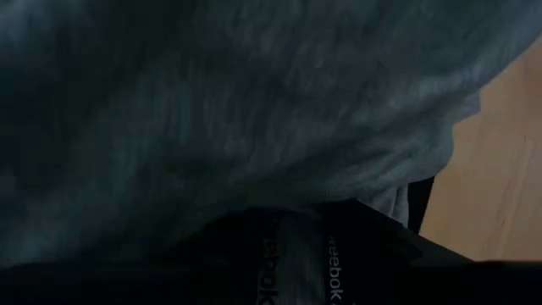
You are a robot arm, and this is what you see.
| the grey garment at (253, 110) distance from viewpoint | 8.7 cm. |
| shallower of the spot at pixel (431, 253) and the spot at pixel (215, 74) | The spot at pixel (431, 253). |
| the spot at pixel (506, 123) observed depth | 19.8 cm. |
